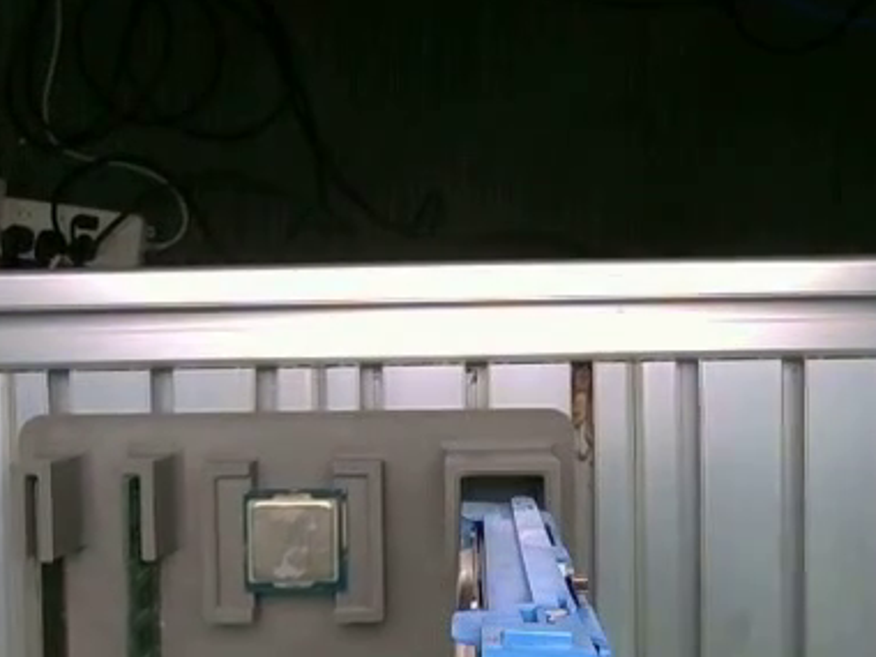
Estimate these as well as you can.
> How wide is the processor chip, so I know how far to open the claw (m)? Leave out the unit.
0.036
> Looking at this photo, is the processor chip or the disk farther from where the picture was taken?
processor chip
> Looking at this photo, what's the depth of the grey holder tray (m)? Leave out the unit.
0.335
